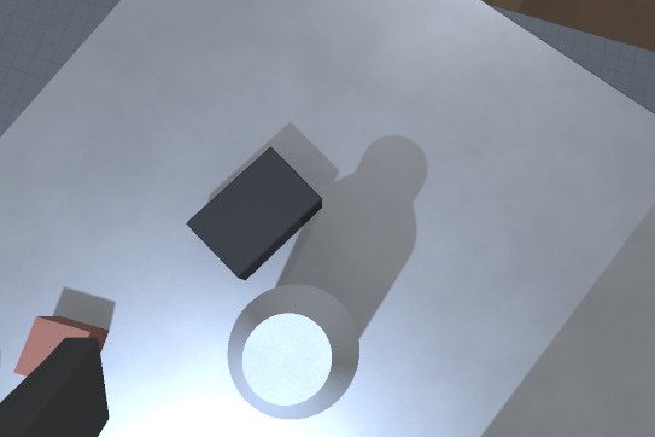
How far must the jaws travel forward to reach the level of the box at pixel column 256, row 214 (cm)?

21.5 centimeters

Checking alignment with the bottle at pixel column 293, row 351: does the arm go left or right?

left

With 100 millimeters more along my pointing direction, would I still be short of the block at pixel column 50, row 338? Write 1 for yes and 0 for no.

1

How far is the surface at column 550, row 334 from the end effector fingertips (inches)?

10.8 inches

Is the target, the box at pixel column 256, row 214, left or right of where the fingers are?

left

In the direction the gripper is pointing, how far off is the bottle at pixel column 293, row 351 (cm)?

9.0 centimeters

